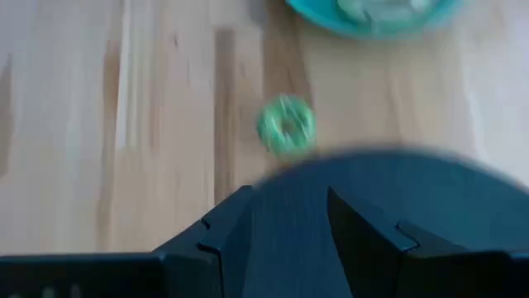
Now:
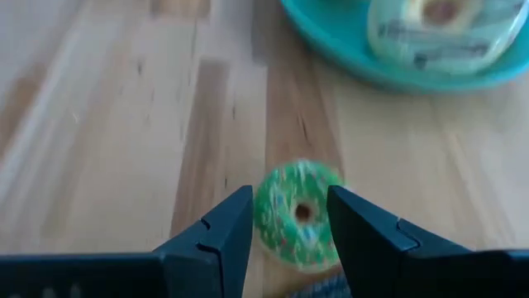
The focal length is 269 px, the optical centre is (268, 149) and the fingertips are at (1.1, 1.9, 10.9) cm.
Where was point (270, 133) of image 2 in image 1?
[266, 79]
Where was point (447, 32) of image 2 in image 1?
out of view
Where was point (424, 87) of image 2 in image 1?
[374, 38]
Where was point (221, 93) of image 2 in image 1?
[231, 54]
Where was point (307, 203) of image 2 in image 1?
[287, 121]
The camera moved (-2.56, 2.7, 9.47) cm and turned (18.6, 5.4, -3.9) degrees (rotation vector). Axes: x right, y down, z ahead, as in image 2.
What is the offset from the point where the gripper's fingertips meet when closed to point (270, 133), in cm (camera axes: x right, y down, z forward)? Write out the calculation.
Same point in image 1: (266, 79)
Lens distortion: small
With the camera's turn undone = (266, 79) rotated by (-18.6, -5.4, 3.9) degrees = (243, 167)
Shift in y = 167 - 133 = 34 px
Pixels from centre = 167 - 149 = 18 px
Depth = (focal length * move down - pixels from centre * move ahead) / shift = (269 * 2.7 - 18 * 9.47) / 34 = (726.3 - 170.46) / 34 = 555.84 / 34 = 16.3 cm
Right of the camera = (x - centre x) * depth / focal length = (270 - 268) * 16.3 / 269 = 0.1 cm
Down from the camera = (y - centre y) * depth / focal length = (133 - 149) * 16.3 / 269 = -1.0 cm
Offset = (right, down, depth) - fingertips = (0.1, -1.0, 16.3) - (1.1, 1.9, 10.9) = (-1.0, -2.9, 5.4) cm
Is that point where the fingertips would close? no
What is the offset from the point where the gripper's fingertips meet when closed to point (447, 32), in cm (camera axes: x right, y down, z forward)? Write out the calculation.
Same point in image 1: out of view, so can't triangulate
Depth by eye ~ 15.5 cm
Right of the camera ~ 10.4 cm
Down from the camera ~ -6.9 cm
Offset = (right, down, depth) - fingertips = (10.4, -6.9, 15.5) - (1.1, 1.9, 10.9) = (9.3, -8.8, 4.6) cm
Is that point where the fingertips would close? no
